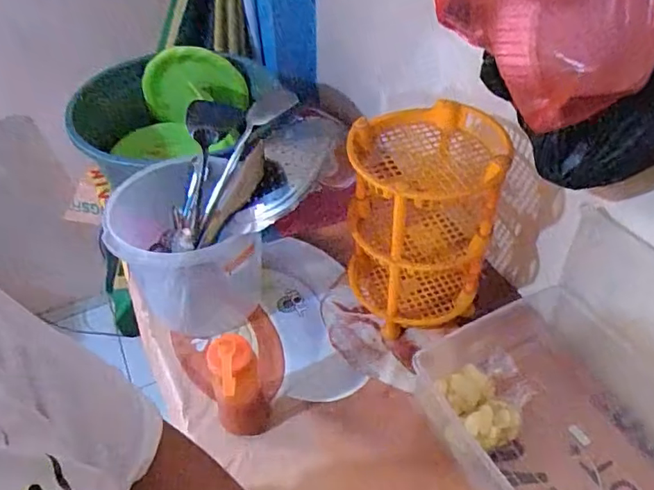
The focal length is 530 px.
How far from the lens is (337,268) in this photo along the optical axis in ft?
3.345

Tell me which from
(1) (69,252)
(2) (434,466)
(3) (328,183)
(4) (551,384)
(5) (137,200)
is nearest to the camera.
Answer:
(2) (434,466)

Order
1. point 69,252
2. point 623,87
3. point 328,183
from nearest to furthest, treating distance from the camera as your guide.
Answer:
point 623,87 → point 328,183 → point 69,252

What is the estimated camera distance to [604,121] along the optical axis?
594mm

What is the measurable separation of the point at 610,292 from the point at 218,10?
4.652ft

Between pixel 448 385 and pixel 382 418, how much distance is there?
11.3 cm

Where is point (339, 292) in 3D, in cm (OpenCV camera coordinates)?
(2.2, 8.8, 98.4)

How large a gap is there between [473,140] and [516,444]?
454mm

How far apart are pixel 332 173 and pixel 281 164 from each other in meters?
0.423

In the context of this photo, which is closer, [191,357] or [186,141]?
[191,357]

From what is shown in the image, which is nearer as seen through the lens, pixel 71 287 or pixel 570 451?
pixel 570 451

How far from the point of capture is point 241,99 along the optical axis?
1178 millimetres

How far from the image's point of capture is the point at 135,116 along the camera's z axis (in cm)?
122.7

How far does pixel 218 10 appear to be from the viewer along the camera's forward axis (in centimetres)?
166.6

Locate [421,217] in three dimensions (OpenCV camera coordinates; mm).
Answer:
(159, -46, 892)

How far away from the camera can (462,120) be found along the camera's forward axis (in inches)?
31.98

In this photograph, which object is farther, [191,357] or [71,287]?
[71,287]

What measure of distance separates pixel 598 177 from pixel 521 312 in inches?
12.49

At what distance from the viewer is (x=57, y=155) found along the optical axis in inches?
60.13

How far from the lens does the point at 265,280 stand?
1.018m

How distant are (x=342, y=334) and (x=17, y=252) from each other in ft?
3.810

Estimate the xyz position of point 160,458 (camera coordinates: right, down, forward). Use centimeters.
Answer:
(-13.6, 17.5, 43.5)

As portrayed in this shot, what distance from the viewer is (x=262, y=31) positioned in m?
1.604
